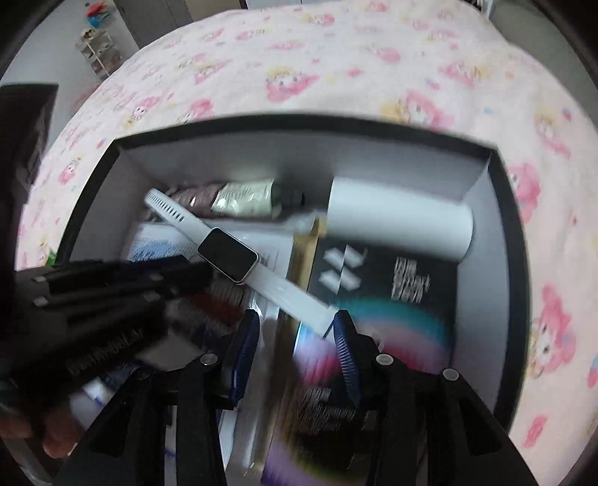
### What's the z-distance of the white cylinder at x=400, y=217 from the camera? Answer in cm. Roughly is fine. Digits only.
13

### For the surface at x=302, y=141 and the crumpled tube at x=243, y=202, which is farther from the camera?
crumpled tube at x=243, y=202

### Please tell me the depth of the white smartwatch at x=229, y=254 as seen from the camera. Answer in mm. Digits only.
142

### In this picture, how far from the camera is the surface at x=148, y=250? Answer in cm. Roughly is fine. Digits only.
17

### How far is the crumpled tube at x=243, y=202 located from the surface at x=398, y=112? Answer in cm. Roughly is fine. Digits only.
22

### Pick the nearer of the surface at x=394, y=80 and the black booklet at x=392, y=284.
black booklet at x=392, y=284

